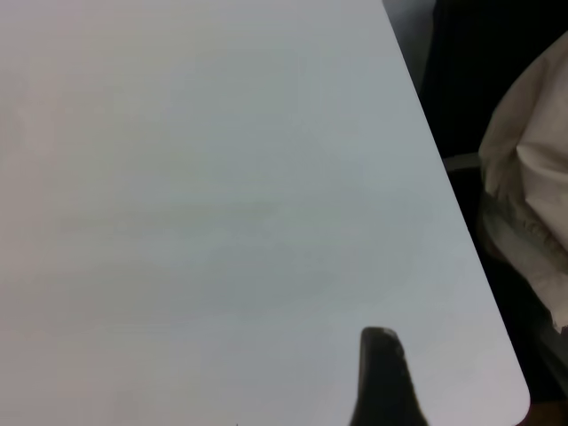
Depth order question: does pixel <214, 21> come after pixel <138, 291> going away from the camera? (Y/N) Y
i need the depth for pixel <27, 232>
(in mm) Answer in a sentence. The z-distance from the camera to pixel <27, 232> is 495 millimetres.
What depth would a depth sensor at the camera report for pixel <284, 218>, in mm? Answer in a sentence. Pixel <284, 218> lies at roughly 521 millimetres from the camera.
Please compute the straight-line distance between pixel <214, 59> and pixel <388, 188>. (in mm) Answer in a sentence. The direct distance between pixel <214, 59> and pixel <388, 188> works out to 257 millimetres.
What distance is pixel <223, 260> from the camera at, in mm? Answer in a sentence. The estimated depth of pixel <223, 260> from the camera is 493 millimetres.
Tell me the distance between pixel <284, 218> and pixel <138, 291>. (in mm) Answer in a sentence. The direct distance between pixel <284, 218> and pixel <138, 291> works out to 151 millimetres.
